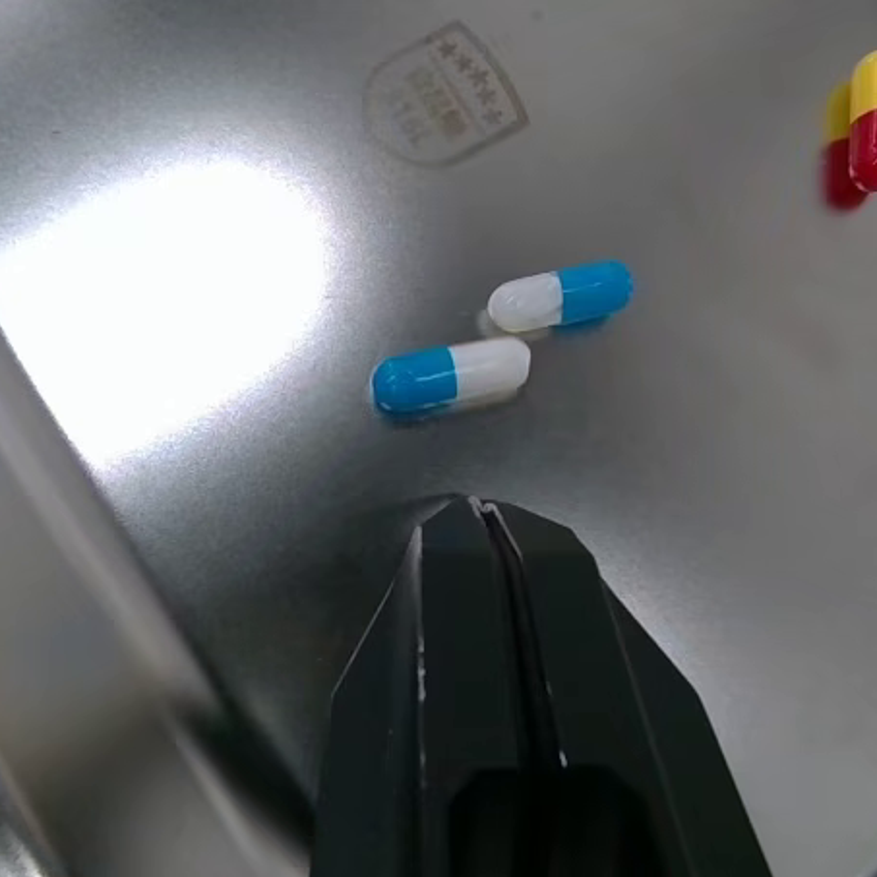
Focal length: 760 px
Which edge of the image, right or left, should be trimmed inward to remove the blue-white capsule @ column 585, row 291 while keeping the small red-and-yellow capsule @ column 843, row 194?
left
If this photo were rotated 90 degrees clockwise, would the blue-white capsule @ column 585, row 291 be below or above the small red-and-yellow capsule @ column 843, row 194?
above
